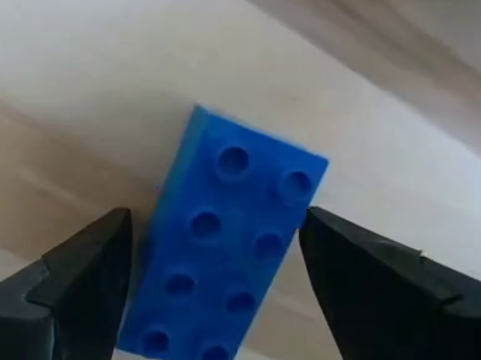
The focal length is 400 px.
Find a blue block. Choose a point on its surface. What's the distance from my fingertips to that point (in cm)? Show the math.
Where the fingertips would meet: pixel (222, 224), depth ≈ 10.9 cm
Blue block: pixel (245, 177), depth ≈ 9.3 cm
Ahead = object depth - fingertip depth = 9.3 - 10.9 = -1.6 cm
Right of the fingertips ≈ 0.4 cm
Down from the fingertips ≈ -1.4 cm
Straight-line distance = √(ahead² + right² + down²) = √((-1.6)² + 0.4² + (-1.4)²) = 2.2 cm
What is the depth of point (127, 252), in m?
0.10
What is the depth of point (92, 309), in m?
0.07
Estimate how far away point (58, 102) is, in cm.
10.1
